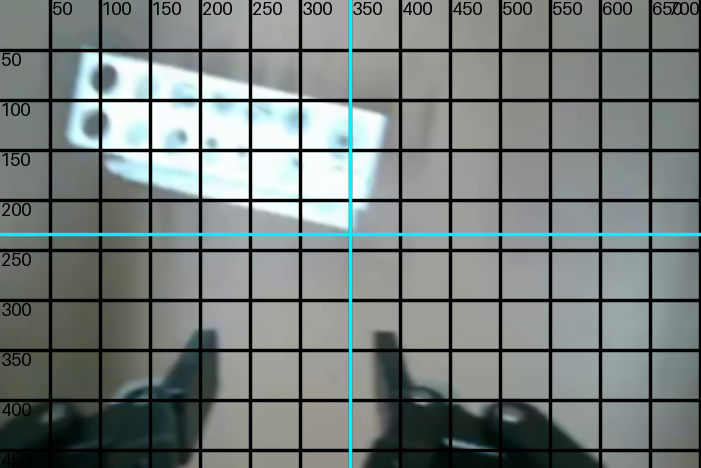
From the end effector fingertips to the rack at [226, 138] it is 224 mm.
